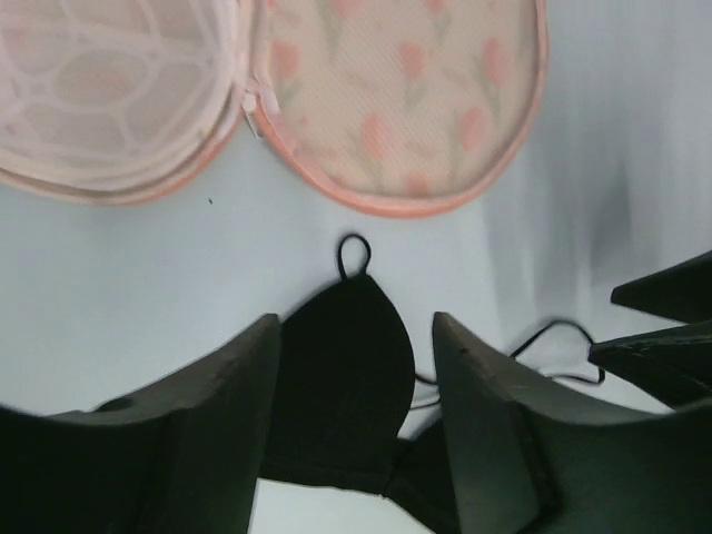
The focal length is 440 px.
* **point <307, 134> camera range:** 0.255 metres
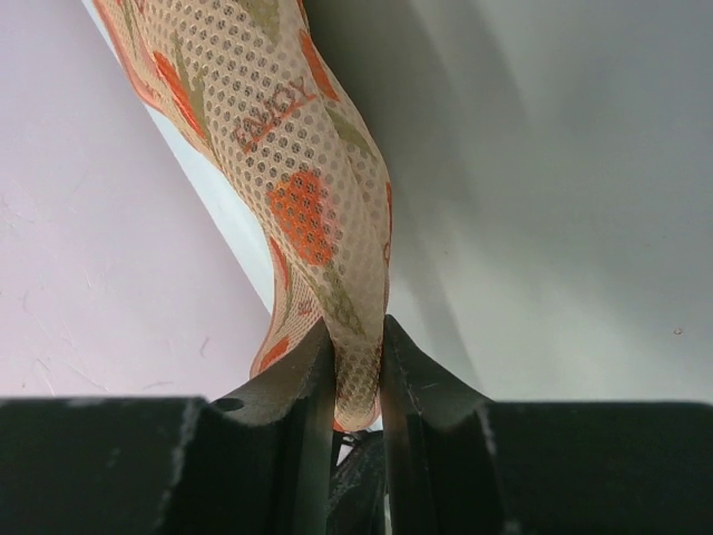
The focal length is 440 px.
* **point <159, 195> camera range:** 0.664 metres
